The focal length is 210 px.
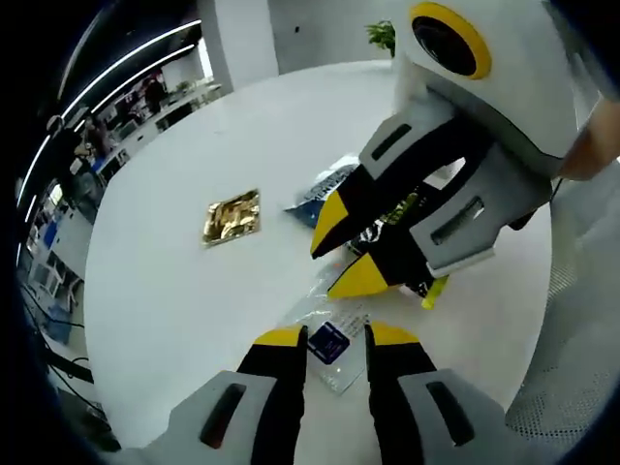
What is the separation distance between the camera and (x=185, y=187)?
24.8 cm

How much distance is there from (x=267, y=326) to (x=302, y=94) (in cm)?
56.0

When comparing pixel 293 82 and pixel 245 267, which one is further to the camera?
pixel 293 82

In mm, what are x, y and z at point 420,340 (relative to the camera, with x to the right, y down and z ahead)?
(60, 67, 115)

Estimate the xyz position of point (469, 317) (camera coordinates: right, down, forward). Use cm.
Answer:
(10.1, 5.7, 11.7)

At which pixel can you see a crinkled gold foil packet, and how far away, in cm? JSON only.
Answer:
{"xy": [232, 216], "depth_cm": 19.6}

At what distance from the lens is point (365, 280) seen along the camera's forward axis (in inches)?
3.99

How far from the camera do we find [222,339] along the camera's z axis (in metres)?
0.125

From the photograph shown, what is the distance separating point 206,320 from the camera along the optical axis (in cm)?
13.4

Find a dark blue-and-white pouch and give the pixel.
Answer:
(325, 189)

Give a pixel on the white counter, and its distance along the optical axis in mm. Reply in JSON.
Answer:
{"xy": [174, 281], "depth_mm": 156}

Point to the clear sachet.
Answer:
(327, 330)

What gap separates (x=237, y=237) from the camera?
179 mm

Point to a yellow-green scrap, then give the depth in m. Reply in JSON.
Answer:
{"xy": [433, 292], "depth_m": 0.131}

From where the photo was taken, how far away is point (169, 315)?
136 mm

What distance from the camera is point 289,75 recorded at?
0.779 meters

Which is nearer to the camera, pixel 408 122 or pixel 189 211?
pixel 408 122

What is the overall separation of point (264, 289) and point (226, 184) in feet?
0.529

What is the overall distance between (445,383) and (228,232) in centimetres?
20.2

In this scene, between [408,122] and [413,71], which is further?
[413,71]

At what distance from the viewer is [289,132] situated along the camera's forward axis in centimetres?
29.9

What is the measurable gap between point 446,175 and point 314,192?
0.487 ft
